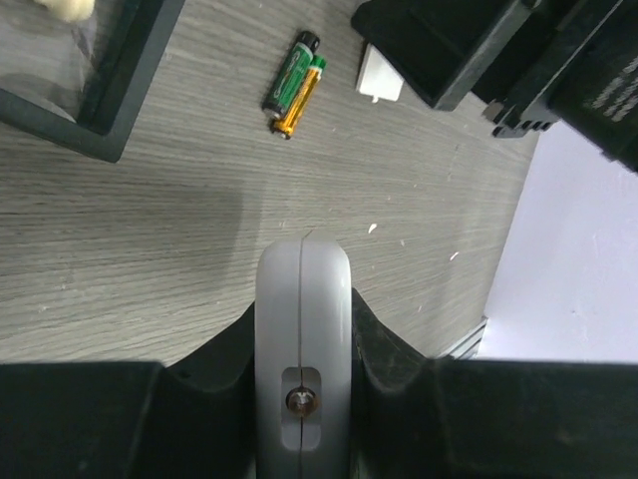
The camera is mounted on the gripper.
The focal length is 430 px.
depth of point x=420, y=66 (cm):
20.5
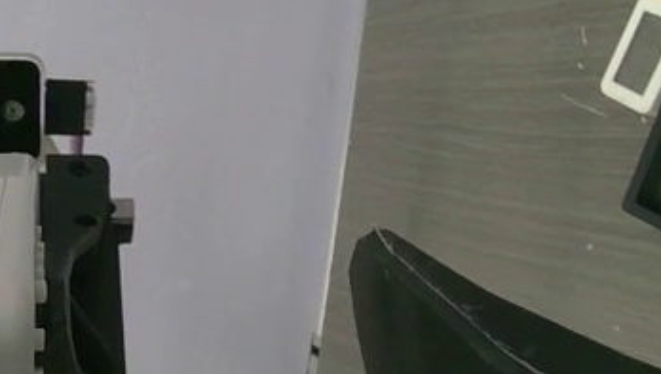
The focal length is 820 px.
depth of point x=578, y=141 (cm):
49.2
